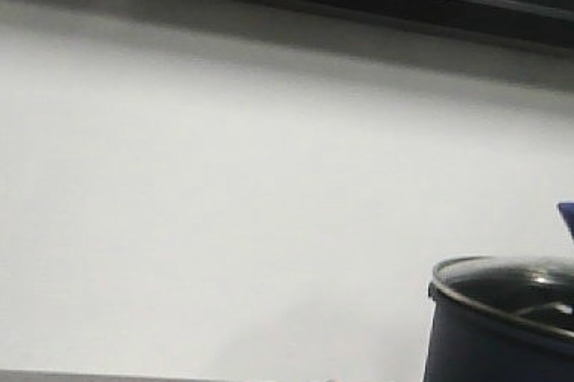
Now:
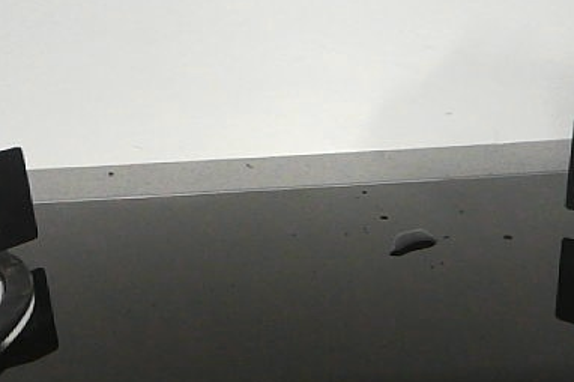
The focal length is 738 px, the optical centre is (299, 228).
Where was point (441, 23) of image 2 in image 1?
[289, 275]
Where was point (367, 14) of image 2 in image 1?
[225, 258]
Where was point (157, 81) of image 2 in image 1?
[14, 293]
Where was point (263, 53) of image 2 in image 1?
[125, 280]
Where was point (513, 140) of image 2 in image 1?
out of view
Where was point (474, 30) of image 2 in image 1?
[316, 285]
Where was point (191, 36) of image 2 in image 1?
[57, 256]
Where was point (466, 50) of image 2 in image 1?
[309, 301]
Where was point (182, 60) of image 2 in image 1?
[44, 277]
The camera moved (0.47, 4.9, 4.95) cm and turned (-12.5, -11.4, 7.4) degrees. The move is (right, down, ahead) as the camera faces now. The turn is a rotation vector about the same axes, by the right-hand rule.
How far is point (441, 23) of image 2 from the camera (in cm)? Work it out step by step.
Same point in image 1: (289, 275)
Lens distortion: small
With the camera's turn undone = (289, 275) rotated by (12.5, 11.4, -7.4) degrees = (434, 103)
Disparity in y = 103 - 23 = 80 px
Pixels from centre = 103 - 228 = -125 px
Depth = (focal length * move down - pixels from centre * move ahead) / disparity = (738 * 4.9 - (-125) * 4.95) / 80 = (3616.2 - (-618.75)) / 80 = 4234.95 / 80 = 52.9 cm
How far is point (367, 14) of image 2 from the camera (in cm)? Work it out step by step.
Same point in image 1: (225, 258)
Lens distortion: small
With the camera's turn undone = (225, 258) rotated by (12.5, 11.4, -7.4) degrees = (366, 95)
Disparity in y = 95 - 14 = 81 px
Pixels from centre = 95 - 228 = -133 px
Depth = (focal length * move down - pixels from centre * move ahead) / disparity = (738 * 4.9 - (-133) * 4.95) / 81 = (3616.2 - (-658.35)) / 81 = 4274.55 / 81 = 52.8 cm
